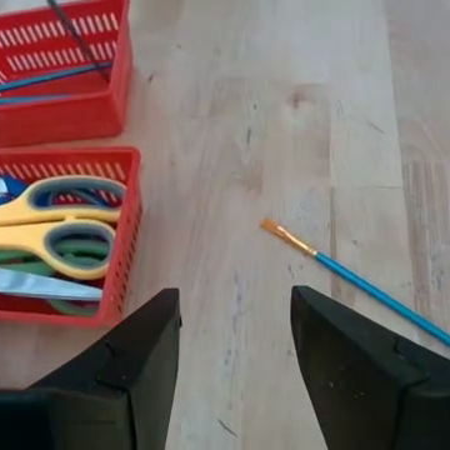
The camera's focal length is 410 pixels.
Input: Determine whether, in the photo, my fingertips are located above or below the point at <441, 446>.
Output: The fingertips appear above the point at <441, 446> in the photo.
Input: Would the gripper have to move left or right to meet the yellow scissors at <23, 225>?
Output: Confirmed: left.
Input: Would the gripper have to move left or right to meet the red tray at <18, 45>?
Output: Confirmed: left.
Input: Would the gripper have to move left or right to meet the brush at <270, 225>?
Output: Confirmed: right.
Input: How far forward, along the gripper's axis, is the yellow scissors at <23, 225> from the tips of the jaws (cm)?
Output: About 13.7 cm along the axis.
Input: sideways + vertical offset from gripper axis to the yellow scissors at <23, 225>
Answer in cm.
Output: The gripper should go 11.6 cm to the left and 2.7 cm down.
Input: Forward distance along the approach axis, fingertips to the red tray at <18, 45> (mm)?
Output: Estimated 306 mm.
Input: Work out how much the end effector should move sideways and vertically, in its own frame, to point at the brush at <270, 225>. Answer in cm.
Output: The in-plane displacement from the gripper axis to the brush at <270, 225> amounts to 4.1 cm to the right and 3.6 cm down.
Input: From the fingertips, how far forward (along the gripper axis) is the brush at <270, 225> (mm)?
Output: Roughly 162 mm.
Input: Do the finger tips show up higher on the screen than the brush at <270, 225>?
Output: No.
